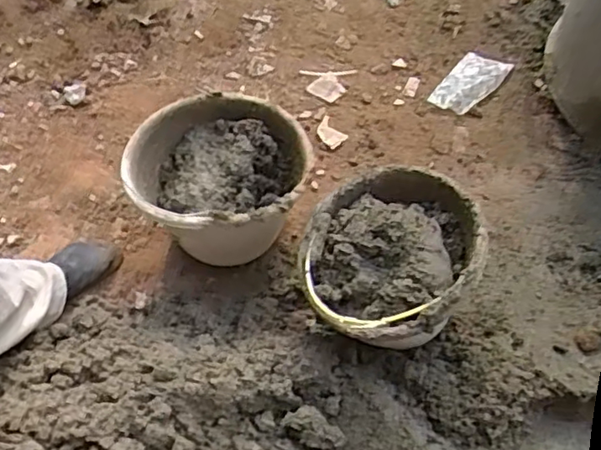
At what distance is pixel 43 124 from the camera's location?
1.279m

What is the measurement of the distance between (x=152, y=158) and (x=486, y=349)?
614 millimetres

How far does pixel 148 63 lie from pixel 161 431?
2.752 ft

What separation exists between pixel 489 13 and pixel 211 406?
1.093 m

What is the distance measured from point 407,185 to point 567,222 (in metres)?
0.342

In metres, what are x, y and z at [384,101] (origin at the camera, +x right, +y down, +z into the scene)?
(0.179, -0.263, 1.330)

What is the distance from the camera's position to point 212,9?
57.61 inches

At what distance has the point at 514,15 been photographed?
1.426 metres

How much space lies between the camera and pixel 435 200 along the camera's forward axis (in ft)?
3.151

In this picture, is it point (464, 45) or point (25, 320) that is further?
point (464, 45)

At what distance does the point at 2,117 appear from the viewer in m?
1.281

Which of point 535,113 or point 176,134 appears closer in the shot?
point 176,134

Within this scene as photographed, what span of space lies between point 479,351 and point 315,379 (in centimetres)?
25.9

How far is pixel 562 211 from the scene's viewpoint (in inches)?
44.16

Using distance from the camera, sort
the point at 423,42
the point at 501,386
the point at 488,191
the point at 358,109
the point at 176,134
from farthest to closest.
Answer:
the point at 423,42 → the point at 358,109 → the point at 488,191 → the point at 176,134 → the point at 501,386

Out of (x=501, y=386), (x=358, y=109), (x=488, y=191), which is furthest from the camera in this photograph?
(x=358, y=109)

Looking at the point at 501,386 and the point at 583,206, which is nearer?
the point at 501,386

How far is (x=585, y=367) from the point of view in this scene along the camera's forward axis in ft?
2.976

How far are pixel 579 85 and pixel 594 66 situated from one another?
44 millimetres

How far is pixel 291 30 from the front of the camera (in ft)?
4.788

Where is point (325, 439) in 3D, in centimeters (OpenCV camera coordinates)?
(3.4, 29.6, 86.3)

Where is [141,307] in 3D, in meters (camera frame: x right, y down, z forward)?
(-0.263, 0.136, 1.034)

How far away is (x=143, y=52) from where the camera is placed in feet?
4.489
